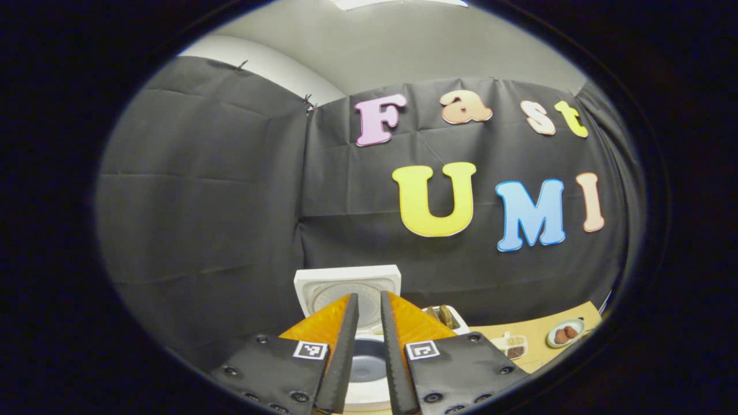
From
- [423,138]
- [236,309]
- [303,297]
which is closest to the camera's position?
[303,297]

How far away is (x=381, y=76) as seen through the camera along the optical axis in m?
2.163

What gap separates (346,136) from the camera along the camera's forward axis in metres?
0.986

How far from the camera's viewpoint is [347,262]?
2.860 feet

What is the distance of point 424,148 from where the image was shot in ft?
2.581

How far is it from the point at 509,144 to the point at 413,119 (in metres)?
0.504

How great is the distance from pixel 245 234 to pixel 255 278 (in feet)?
0.752

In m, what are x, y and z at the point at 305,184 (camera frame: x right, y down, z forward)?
(-0.374, -0.179, 1.031)

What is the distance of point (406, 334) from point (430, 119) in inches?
38.29

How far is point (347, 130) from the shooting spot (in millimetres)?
994

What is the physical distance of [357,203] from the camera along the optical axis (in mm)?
885

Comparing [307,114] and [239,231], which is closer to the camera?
[239,231]

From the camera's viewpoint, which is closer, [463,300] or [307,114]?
[463,300]

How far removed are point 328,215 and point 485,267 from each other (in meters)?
0.803

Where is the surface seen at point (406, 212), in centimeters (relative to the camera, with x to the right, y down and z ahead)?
(16.3, 0.8, 77.8)

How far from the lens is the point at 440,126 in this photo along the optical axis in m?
0.757

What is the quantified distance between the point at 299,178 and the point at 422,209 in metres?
0.730

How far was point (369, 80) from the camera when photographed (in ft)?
7.473

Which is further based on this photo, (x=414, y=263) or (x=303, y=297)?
(x=414, y=263)

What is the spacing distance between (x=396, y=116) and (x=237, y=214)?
3.133 ft

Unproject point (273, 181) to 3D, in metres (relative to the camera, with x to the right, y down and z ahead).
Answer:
(-0.497, -0.171, 0.855)

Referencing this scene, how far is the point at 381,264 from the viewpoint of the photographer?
803mm

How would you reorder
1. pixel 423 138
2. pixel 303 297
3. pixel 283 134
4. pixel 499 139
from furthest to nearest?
pixel 283 134
pixel 423 138
pixel 499 139
pixel 303 297
